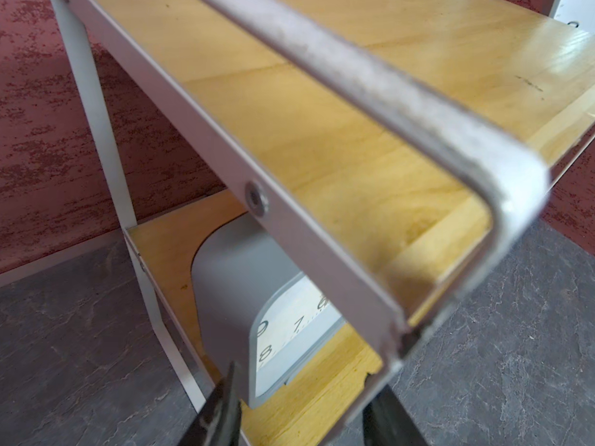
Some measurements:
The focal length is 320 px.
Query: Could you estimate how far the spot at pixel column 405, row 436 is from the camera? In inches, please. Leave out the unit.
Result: 2.8
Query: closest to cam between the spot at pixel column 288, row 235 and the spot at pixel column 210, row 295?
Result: spot at pixel column 288, row 235
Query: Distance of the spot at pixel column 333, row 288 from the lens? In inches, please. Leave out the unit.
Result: 2.4
